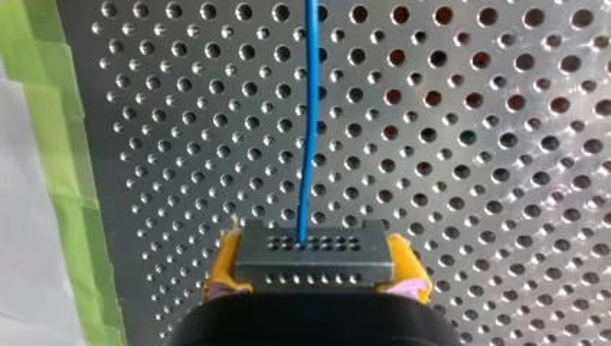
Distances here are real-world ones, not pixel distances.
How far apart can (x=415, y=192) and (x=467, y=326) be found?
105mm

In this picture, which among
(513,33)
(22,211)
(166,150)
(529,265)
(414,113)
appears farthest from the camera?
(22,211)

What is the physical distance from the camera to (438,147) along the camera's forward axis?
0.238 metres

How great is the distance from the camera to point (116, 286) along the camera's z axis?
34.8 centimetres

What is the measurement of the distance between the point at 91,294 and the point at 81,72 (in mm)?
189

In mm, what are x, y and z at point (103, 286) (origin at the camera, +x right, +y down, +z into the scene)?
(-165, 81, 351)

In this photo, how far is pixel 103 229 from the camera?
323 millimetres

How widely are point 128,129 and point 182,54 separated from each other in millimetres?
64

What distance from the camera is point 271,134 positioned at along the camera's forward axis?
0.257 m

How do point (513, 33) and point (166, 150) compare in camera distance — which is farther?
point (166, 150)

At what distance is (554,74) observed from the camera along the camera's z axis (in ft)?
0.686

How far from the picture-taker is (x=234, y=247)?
0.123 metres

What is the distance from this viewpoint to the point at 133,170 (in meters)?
0.291

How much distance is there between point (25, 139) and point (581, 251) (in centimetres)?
36.2

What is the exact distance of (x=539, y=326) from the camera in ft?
0.913

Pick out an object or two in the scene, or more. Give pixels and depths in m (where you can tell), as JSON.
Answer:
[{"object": "grey connector", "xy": [314, 253], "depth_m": 0.112}, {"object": "blue cable", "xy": [310, 117]}]

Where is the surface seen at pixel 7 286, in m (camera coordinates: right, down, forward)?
(-0.271, 0.091, 0.392)
